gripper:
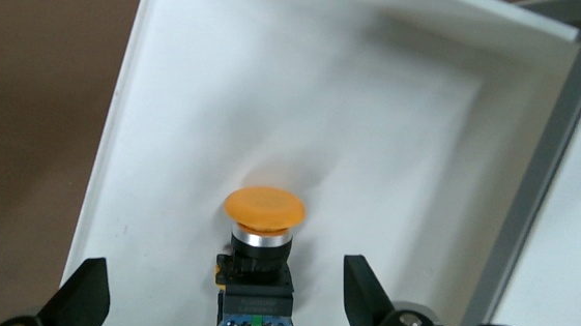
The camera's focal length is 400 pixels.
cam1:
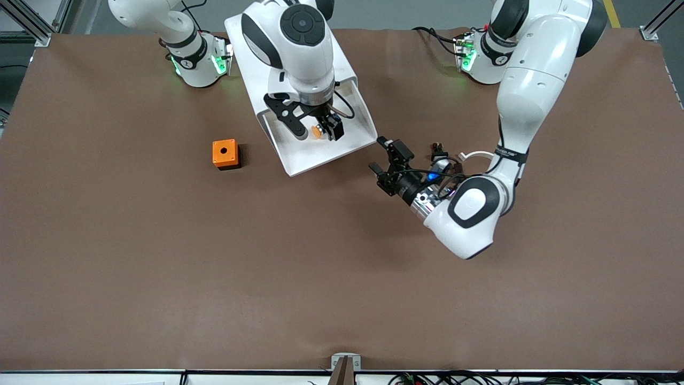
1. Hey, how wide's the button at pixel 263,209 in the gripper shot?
Approximately 3.7 cm.
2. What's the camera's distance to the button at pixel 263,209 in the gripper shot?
Approximately 17.9 cm.
